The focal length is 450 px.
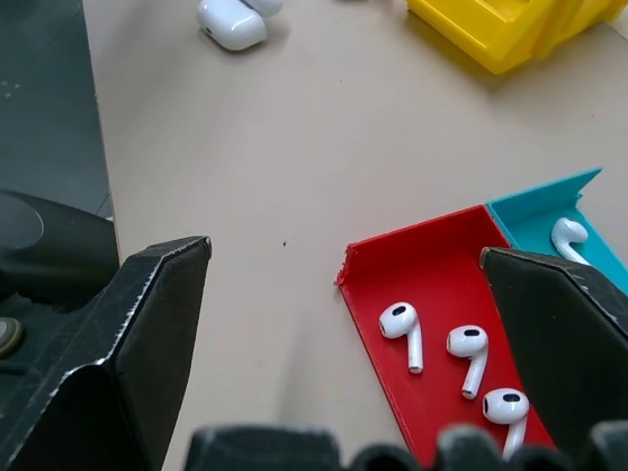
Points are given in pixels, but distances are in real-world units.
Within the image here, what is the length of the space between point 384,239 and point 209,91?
156mm

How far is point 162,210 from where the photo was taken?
23.1cm

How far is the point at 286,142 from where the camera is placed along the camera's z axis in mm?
260

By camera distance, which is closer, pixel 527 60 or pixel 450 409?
pixel 450 409

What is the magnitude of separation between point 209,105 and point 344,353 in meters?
0.171

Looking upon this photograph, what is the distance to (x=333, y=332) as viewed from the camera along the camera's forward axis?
20.1 cm

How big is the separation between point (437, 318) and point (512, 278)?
0.119 m

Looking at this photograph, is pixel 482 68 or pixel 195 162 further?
pixel 482 68

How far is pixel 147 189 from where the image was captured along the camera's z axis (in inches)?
9.35

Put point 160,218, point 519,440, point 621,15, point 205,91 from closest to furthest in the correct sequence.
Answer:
point 519,440, point 160,218, point 205,91, point 621,15

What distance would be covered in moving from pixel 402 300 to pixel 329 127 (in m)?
0.116

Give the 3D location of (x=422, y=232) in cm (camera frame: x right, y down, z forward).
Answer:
(5.0, -0.1, 20.5)

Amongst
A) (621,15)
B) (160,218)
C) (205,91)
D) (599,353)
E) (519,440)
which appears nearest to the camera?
(599,353)

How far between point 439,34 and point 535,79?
0.248 feet

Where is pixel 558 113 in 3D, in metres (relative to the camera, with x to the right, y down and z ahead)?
(0.157, -0.079, 0.282)

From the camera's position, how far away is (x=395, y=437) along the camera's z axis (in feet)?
0.588

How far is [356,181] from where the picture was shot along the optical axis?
9.70 inches

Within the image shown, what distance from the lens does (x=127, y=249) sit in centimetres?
21.9

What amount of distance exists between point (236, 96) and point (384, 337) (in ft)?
0.570

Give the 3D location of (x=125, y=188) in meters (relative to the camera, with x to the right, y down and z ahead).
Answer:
(-0.101, -0.025, 0.237)

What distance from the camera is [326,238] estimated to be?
0.226 m

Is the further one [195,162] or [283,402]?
[195,162]

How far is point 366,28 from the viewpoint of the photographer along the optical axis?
0.321 m
